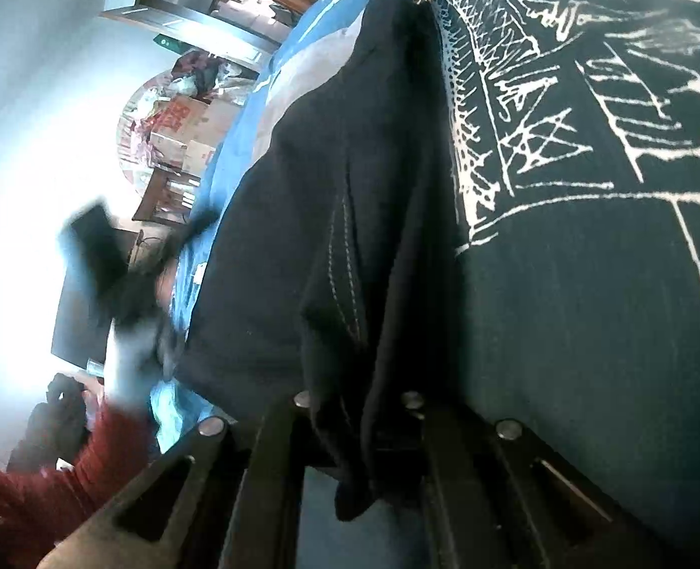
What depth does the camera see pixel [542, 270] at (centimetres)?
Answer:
Looks like 5.8cm.
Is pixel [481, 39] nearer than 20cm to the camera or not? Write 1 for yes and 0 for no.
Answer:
1
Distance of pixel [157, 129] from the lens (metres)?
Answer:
It's roughly 1.509m from the lens.
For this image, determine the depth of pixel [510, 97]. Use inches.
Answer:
Looks like 2.8in.
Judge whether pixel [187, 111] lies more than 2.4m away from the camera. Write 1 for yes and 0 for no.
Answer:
0
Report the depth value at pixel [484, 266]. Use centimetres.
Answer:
Around 7.6cm.
